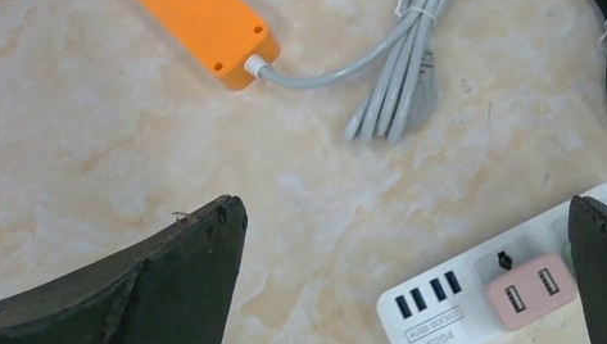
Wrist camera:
(1) Report the depth value at the strip located at column 456, row 313.
Solution: 30 centimeters
(2) Report the depth value at point column 22, row 309.
Solution: 9 centimeters
(3) Report the depth value at point column 462, row 112.
Solution: 36 centimeters
(4) Report the depth value at point column 257, row 150.
Solution: 39 centimeters
(5) Report the depth value at point column 166, row 173.
Solution: 41 centimeters
